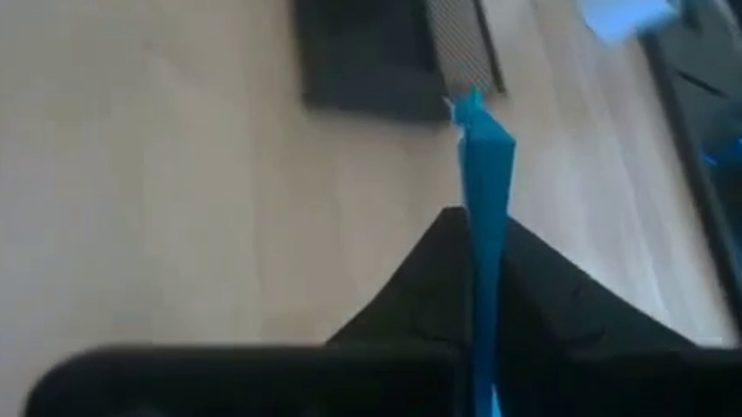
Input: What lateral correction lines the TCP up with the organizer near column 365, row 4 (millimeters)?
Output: 46 left
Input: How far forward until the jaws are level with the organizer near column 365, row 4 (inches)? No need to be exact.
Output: 10
